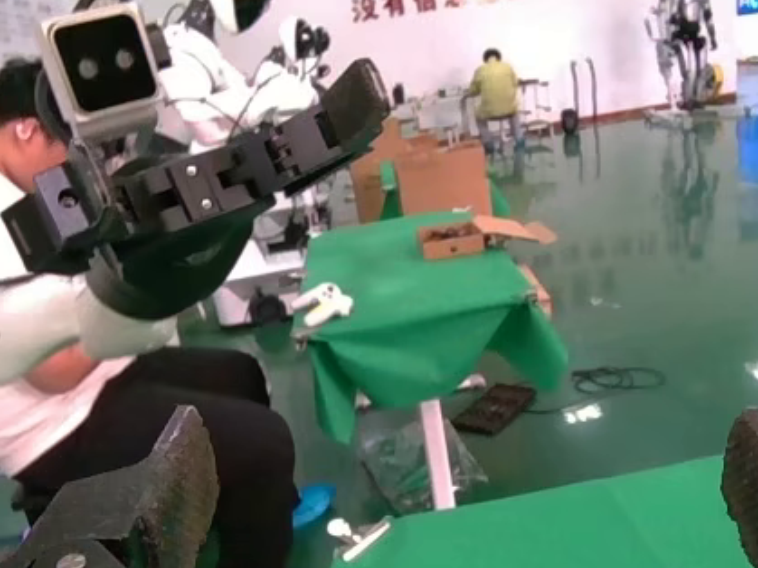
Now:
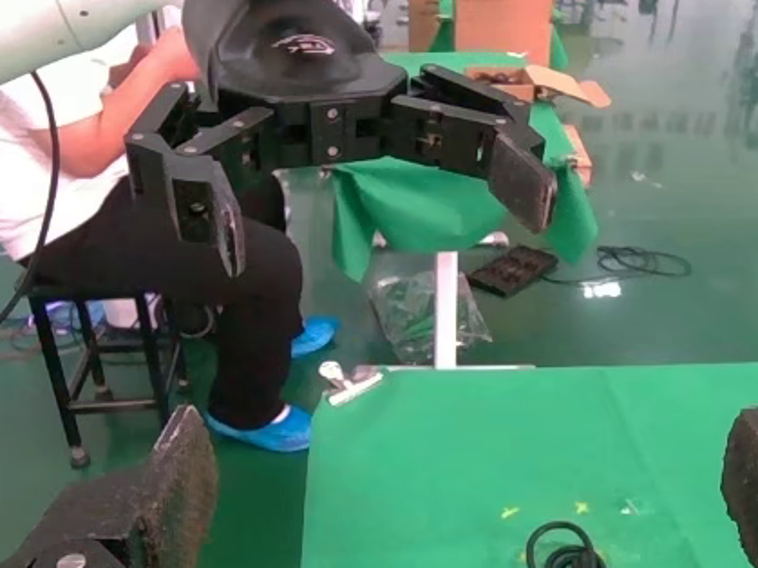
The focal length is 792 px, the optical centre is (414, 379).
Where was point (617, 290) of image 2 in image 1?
[598, 410]
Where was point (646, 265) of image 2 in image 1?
[621, 381]
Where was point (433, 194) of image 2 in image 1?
[406, 347]
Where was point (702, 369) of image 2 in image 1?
[697, 464]
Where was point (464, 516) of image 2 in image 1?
out of view
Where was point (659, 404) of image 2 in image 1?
[663, 504]
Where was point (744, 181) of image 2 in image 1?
[696, 289]
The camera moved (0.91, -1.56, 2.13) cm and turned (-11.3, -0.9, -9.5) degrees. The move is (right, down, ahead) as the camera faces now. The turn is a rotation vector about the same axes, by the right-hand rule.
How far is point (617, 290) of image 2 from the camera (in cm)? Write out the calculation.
Match in image 1: (598, 410)
Lens distortion: small
Without the rotation = (598, 410) rotated by (11.3, 0.9, 9.5) degrees = (618, 285)
Disparity in y = 285 - 290 = -5 px, too small to triangulate
Estimated depth: about 248.8 cm
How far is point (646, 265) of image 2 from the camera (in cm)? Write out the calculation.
Match in image 1: (621, 381)
Lens distortion: small
Without the rotation = (621, 381) rotated by (11.3, 0.9, 9.5) degrees = (647, 260)
Disparity in y = 260 - 265 = -5 px, too small to triangulate
Estimated depth: about 262.3 cm
